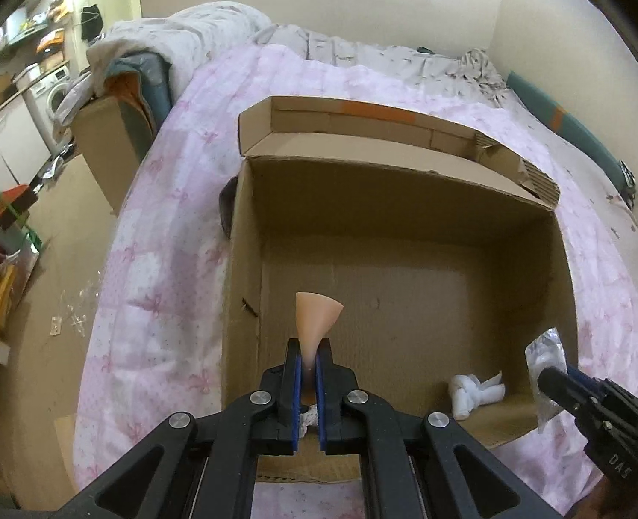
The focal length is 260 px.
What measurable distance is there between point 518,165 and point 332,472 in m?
0.340

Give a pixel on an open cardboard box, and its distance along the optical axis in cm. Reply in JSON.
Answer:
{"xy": [396, 191], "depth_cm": 18.2}

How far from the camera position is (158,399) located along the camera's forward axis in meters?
0.169

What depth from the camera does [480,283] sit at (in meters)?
0.254

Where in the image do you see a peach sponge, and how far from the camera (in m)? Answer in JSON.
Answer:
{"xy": [317, 319], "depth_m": 0.109}

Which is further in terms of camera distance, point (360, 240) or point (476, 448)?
point (360, 240)

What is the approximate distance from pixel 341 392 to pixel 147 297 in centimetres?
22.9

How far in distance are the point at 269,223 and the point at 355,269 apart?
3.50 inches

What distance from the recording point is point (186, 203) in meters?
0.278

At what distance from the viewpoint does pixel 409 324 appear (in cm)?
22.9

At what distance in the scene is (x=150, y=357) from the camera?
0.192 meters

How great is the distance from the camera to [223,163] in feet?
1.106

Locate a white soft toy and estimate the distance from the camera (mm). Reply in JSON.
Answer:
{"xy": [475, 394], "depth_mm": 182}

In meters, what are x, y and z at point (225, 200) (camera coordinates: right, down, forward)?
(-0.096, -0.062, 0.255)

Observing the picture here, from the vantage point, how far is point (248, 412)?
2.59 inches

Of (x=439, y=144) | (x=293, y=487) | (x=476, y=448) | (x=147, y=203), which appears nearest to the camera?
(x=476, y=448)

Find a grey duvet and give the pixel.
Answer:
(208, 41)

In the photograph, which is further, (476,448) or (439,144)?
(439,144)

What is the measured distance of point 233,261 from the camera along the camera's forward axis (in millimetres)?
129

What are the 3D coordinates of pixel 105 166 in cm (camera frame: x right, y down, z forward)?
(-67.0, -31.2, 59.3)

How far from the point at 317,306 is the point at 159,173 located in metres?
0.313
